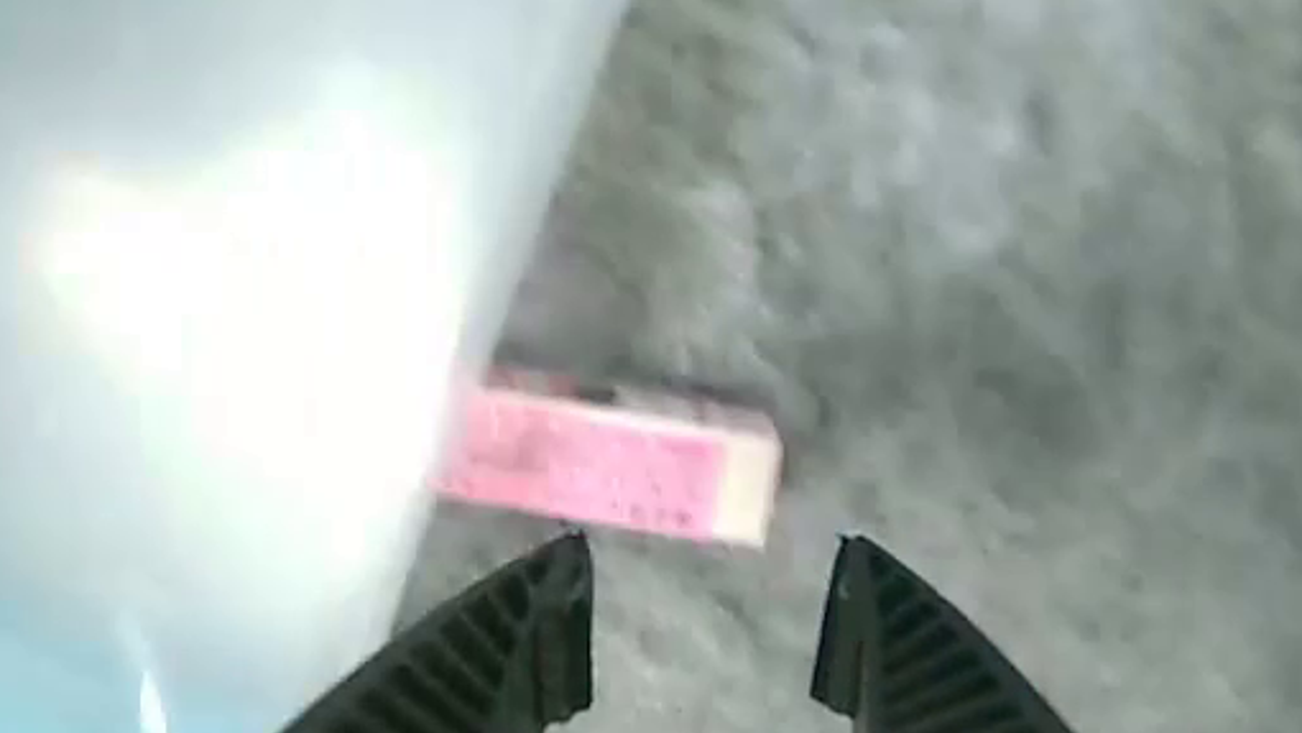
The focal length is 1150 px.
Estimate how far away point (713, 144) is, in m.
0.159
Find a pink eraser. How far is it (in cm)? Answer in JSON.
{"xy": [608, 463], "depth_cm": 16.0}
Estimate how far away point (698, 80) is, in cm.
15.6
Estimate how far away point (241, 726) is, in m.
0.187
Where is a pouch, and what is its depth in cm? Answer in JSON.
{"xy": [190, 167], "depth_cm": 15.9}
